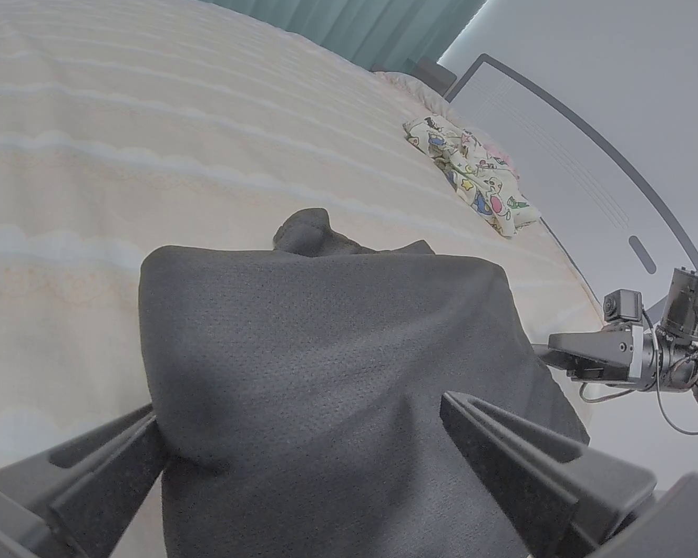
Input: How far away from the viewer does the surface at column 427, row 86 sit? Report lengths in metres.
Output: About 1.089 metres.
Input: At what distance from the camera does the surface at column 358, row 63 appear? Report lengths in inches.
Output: About 53.6 inches.
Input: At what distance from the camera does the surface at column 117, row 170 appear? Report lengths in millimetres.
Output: About 111 millimetres.
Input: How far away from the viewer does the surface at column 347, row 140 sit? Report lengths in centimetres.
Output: About 31.8 centimetres.
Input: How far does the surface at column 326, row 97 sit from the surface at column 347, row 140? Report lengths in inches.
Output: About 6.2 inches.
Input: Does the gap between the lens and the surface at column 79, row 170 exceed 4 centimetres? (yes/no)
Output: Yes.
